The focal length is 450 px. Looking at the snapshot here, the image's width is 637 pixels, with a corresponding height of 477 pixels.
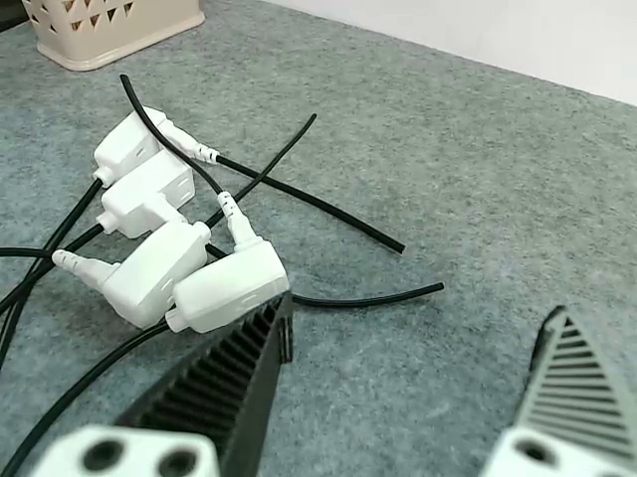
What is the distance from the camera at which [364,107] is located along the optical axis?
0.35 m

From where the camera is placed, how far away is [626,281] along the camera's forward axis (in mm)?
246

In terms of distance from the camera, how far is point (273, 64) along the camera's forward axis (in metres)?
0.39

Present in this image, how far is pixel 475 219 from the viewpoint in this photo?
0.888 ft

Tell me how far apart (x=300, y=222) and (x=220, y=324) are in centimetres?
8.2

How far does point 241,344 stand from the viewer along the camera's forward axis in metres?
0.11

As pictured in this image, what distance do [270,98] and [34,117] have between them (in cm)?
17.0

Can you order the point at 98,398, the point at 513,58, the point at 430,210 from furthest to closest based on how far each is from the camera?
the point at 513,58 > the point at 430,210 > the point at 98,398

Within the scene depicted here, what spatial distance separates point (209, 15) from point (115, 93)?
158 millimetres

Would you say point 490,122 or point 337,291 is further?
point 490,122

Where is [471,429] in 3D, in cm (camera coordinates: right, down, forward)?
(6.3, 7.9, 18.7)

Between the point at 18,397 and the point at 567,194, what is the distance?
0.32 metres

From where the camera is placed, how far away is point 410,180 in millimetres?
292

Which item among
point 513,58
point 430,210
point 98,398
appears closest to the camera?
point 98,398

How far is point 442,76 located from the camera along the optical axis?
15.40 inches

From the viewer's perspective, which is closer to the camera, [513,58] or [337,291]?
[337,291]

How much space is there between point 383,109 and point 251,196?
0.14 metres

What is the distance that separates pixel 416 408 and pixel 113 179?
0.20m

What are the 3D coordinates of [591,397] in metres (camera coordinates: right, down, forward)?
(0.054, 0.031, 0.089)

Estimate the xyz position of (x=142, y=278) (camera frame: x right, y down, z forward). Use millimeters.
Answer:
(-76, 17, 194)

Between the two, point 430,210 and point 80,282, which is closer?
point 80,282

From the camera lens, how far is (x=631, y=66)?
36.9cm

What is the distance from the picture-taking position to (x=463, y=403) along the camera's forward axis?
19.4 cm
